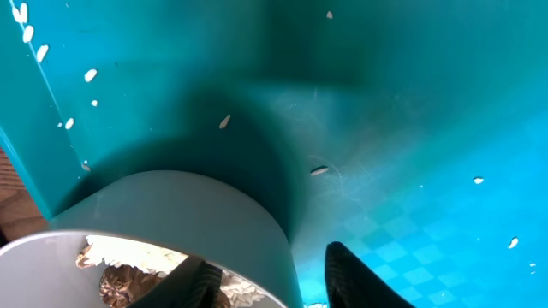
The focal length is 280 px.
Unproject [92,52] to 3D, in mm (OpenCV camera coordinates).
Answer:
(-63, -36, 96)

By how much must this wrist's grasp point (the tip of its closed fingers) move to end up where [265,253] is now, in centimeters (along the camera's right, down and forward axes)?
(-0.2, 0.0, 0.0)

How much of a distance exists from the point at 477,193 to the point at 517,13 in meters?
0.066

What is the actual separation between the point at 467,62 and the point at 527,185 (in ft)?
0.195

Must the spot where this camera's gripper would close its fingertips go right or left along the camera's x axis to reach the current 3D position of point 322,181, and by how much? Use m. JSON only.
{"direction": "right", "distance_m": 0.021}

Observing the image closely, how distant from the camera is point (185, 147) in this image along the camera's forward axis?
0.113 meters

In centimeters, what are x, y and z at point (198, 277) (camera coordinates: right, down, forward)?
(-1.9, 3.0, 6.9)

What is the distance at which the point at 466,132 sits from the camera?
3.84 inches

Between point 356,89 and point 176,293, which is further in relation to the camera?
point 356,89

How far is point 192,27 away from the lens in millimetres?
88

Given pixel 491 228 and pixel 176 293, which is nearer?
pixel 176 293

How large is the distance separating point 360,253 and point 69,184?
0.460 ft

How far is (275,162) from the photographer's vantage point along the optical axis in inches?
4.45

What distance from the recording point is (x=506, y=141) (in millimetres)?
98

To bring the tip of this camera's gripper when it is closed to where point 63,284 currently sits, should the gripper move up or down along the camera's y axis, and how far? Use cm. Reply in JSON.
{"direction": "down", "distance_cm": 2.4}

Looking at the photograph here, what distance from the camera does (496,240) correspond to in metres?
0.124

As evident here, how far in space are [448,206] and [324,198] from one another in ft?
0.169

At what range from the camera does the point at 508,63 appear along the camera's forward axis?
0.084 meters

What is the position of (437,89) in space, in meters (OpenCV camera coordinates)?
(0.053, -0.022, 0.091)

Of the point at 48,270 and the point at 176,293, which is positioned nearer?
the point at 176,293

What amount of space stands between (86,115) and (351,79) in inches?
4.04

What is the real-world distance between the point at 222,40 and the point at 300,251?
10.5 centimetres

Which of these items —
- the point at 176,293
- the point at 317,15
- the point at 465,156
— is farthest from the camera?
the point at 465,156

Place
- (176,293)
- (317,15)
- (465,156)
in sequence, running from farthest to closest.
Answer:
(465,156) > (317,15) > (176,293)

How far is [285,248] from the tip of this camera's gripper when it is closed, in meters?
0.020

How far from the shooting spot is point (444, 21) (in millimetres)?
80

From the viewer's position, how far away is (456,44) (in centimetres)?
8.3
